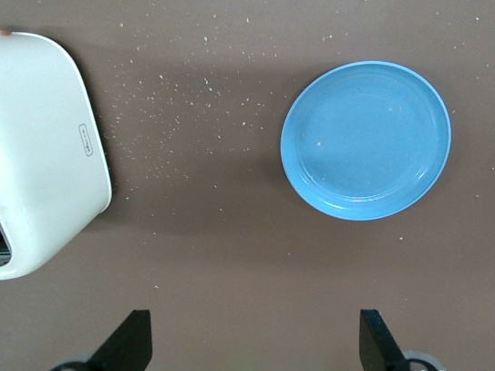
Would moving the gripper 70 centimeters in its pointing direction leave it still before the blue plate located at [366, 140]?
no

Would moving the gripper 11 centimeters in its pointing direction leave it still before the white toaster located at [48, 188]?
yes

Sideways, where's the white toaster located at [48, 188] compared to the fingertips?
Approximately 0.218 meters left.

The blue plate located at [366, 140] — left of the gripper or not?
no

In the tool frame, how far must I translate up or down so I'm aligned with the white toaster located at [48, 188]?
Shift 0.041 meters up.

